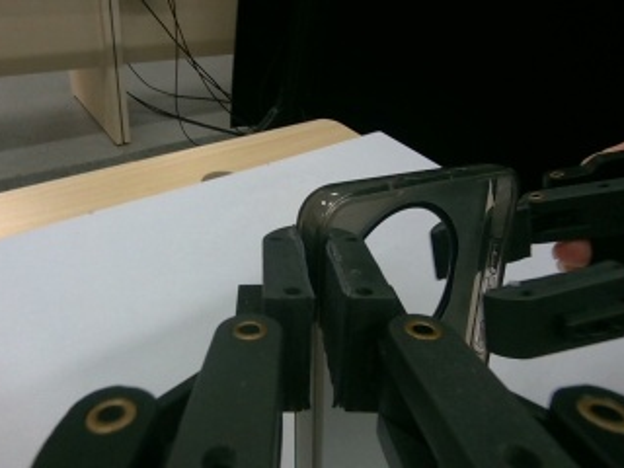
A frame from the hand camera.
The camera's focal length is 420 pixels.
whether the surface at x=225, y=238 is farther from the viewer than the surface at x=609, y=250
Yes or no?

Yes

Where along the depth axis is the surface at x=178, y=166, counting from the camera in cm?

48.7

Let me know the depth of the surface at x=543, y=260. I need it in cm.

43.1

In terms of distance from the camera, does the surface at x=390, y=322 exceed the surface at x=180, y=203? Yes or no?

No

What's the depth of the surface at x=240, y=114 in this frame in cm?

160.8

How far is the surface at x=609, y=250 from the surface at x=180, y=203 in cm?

33.2

